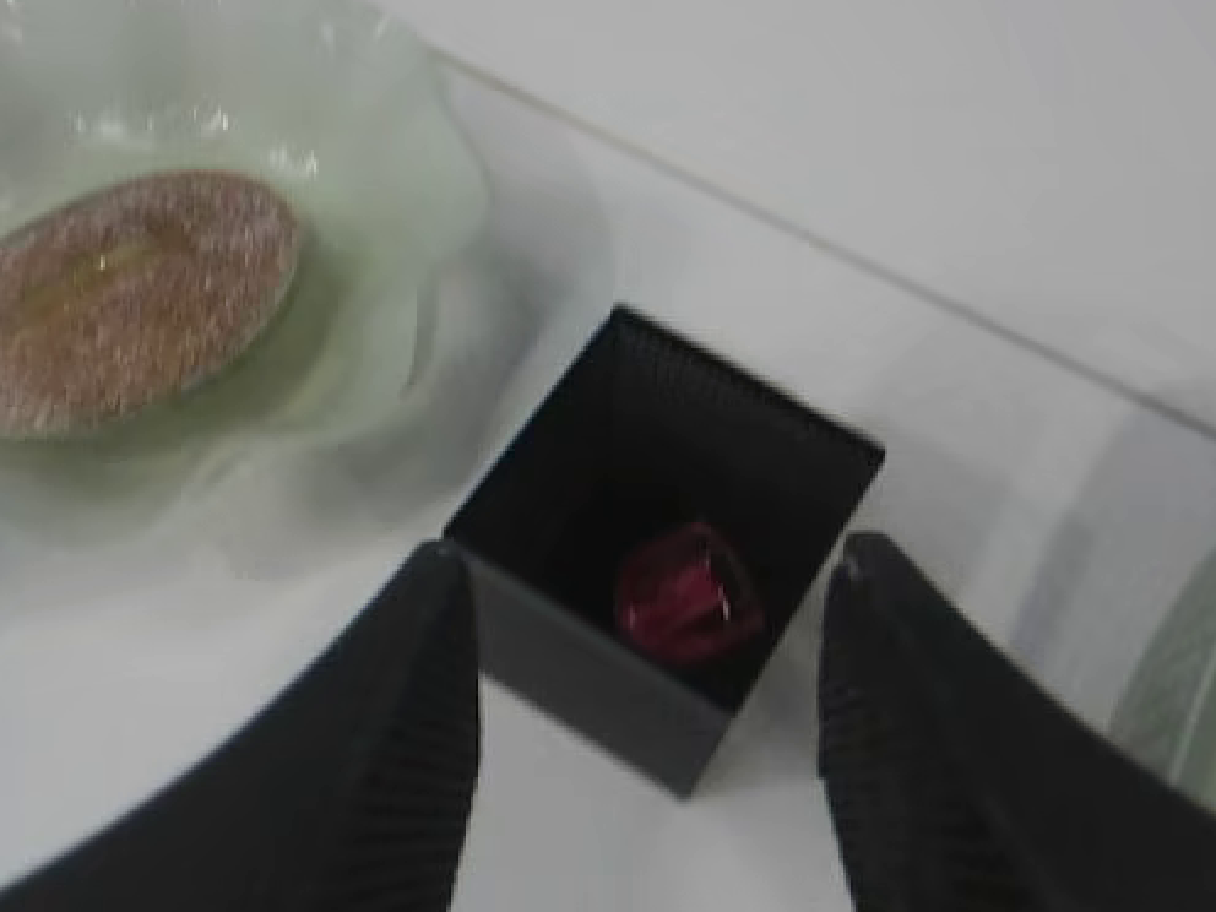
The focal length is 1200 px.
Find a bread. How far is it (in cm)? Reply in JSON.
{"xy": [131, 292], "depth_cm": 32.7}
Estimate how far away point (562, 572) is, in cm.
35.2
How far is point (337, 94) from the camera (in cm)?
40.4
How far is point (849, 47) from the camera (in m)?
0.477
